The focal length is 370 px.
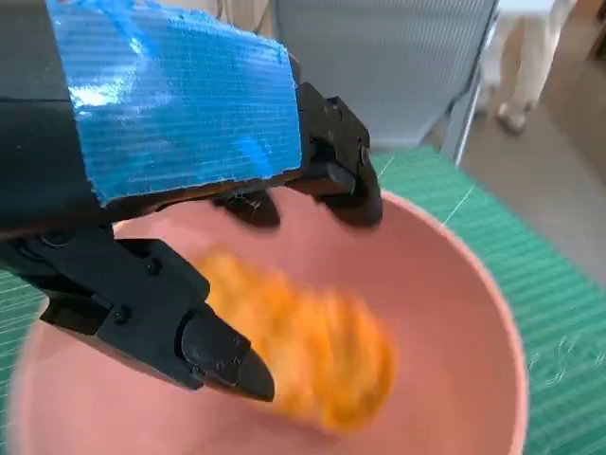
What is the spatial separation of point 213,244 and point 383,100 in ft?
2.373

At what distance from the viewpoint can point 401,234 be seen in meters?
0.216

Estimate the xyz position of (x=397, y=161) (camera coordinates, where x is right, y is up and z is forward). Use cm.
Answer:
(10.9, 7.8, 42.3)

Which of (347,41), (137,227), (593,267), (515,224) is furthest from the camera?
(593,267)

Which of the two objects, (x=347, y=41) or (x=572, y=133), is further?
(x=572, y=133)

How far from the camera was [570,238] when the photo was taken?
1.303 m

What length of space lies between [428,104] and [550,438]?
0.785 metres

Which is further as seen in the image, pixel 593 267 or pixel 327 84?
pixel 593 267

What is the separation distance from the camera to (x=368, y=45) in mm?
749

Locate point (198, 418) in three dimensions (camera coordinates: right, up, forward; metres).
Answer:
(-0.058, -0.105, 0.205)

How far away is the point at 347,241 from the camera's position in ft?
0.778

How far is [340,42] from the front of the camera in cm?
73.9

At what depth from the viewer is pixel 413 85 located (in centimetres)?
82.0

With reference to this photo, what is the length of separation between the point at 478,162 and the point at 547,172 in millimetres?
291

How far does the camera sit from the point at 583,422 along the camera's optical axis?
215mm

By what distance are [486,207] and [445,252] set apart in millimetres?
201

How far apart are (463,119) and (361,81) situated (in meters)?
0.314

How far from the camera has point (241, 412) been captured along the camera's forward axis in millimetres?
210

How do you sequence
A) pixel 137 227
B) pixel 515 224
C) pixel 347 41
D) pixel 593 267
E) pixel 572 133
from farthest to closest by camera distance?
pixel 572 133 → pixel 593 267 → pixel 347 41 → pixel 515 224 → pixel 137 227

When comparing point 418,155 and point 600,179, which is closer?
point 418,155

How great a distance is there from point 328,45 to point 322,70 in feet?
0.170

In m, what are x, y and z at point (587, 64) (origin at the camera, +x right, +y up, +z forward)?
(1.918, 1.107, 2.470)

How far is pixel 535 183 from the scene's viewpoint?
1.527 meters
